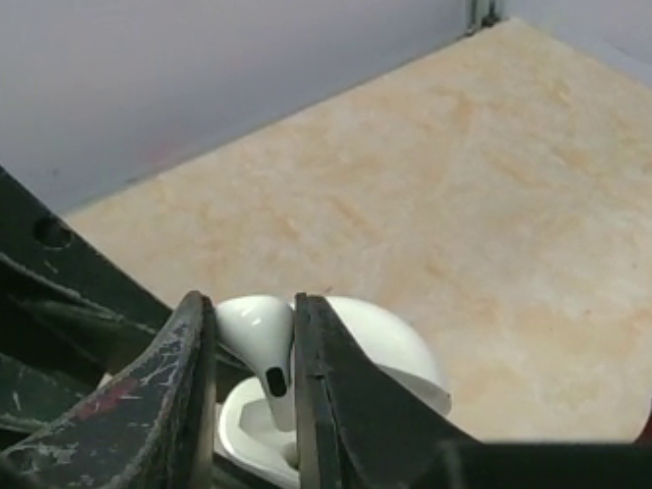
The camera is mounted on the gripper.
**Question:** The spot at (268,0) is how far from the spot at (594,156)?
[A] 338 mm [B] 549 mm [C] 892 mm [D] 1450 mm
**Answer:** [A]

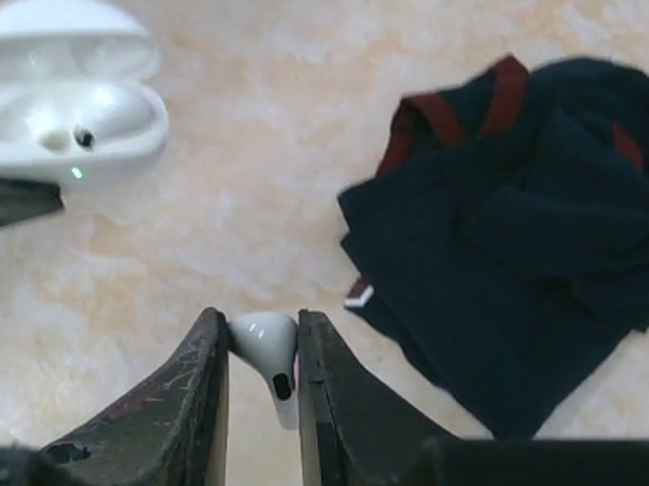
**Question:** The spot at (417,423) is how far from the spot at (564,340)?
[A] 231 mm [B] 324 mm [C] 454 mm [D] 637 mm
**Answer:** [B]

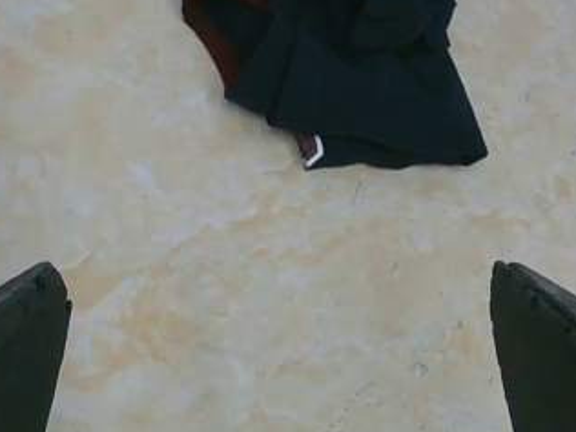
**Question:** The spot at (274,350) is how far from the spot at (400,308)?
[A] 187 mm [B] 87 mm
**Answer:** [B]

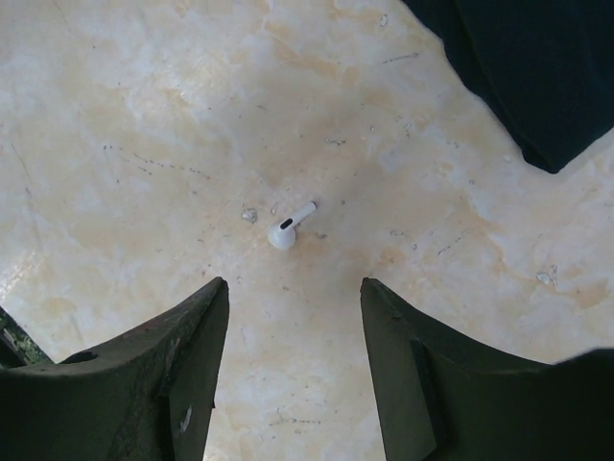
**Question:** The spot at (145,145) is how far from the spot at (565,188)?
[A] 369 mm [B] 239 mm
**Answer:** [B]

